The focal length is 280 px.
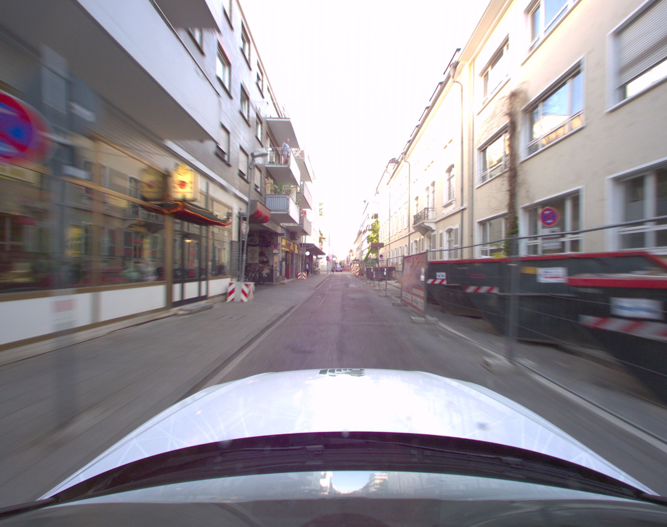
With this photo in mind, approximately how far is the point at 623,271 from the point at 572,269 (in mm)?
1001

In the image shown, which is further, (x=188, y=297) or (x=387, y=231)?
(x=387, y=231)

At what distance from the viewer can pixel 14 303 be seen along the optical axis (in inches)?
154

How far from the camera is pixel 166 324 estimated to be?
6.39 metres

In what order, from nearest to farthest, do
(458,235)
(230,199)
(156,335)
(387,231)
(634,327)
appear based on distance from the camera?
(634,327) < (156,335) < (230,199) < (458,235) < (387,231)

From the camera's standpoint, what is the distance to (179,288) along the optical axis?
7878 mm

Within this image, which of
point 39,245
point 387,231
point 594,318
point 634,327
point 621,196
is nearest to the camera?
point 634,327

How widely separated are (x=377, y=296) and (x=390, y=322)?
684cm

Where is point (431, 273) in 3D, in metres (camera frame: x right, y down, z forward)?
(2.60, 0.27, 7.31)

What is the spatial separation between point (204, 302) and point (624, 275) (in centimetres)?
1033

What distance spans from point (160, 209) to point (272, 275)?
45.0ft

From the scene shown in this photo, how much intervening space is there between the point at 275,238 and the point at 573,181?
1670cm

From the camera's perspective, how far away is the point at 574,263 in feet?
17.8

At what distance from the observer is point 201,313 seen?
7.96m

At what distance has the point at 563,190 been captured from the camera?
888 centimetres

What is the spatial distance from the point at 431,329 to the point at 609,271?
11.5 feet

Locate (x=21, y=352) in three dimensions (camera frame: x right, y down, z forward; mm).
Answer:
(-4472, 1264, 4016)

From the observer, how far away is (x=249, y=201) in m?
11.4

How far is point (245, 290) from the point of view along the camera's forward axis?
35.9ft

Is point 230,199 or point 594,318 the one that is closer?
point 594,318

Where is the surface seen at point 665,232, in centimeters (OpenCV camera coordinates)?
(948, -86, 775)

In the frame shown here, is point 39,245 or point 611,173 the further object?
point 611,173

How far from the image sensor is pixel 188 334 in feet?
18.7
